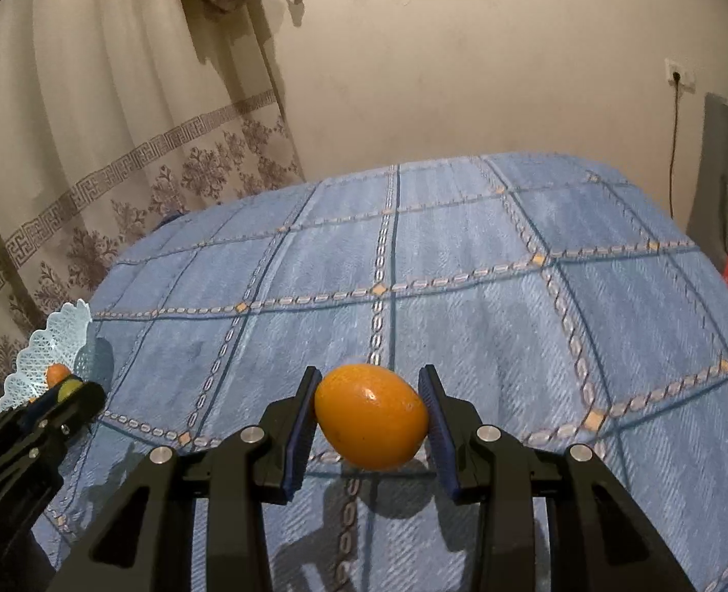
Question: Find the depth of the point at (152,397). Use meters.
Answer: Approx. 0.210 m.

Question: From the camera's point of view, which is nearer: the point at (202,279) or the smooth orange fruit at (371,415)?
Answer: The smooth orange fruit at (371,415).

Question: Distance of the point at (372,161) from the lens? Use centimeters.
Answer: Approx. 104.4 cm.

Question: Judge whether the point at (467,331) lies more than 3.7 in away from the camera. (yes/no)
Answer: Yes.

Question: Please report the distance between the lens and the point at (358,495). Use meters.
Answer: Approx. 0.135 m.

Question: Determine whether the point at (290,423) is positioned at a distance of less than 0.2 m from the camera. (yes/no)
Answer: Yes.

